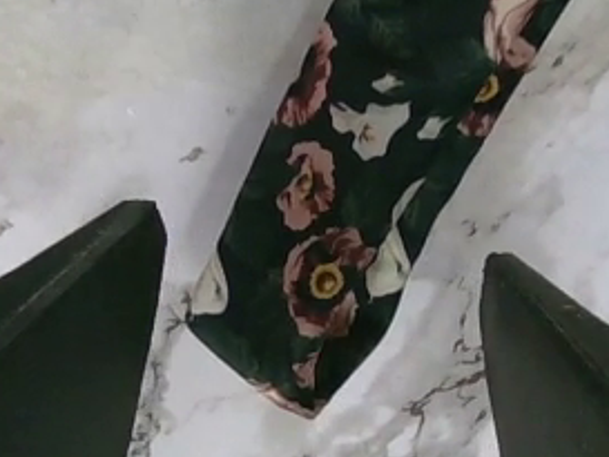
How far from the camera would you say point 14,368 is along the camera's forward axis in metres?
0.10

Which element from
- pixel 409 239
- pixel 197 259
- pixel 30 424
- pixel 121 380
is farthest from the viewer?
pixel 197 259

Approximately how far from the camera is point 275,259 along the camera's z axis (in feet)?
0.57

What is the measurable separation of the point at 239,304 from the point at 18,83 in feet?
0.23

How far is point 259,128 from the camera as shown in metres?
0.19

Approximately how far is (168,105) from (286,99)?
0.115 feet

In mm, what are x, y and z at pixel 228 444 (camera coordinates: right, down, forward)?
(-21, 60, 248)

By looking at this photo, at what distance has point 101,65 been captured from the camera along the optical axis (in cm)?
18.8

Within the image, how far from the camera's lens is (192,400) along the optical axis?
24.0 cm

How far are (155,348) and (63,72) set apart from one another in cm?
7.8

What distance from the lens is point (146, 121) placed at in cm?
19.4

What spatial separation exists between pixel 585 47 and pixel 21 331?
12.4 centimetres

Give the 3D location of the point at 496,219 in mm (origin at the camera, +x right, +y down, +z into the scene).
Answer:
(43, -2, 197)

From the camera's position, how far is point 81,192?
0.679 ft

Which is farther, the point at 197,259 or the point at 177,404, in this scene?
the point at 177,404

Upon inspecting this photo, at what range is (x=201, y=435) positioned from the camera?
24.7 cm

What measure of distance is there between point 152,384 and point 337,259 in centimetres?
8.7

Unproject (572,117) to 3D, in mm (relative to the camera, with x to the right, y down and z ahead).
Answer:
(56, -23, 181)

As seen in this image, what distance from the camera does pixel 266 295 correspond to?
0.578ft

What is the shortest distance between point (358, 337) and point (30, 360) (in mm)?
91

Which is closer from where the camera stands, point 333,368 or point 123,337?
point 123,337

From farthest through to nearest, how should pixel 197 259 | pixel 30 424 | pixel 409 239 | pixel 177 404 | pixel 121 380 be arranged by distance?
pixel 177 404 > pixel 197 259 > pixel 409 239 > pixel 121 380 > pixel 30 424

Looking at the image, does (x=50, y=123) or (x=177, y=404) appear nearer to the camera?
(x=50, y=123)
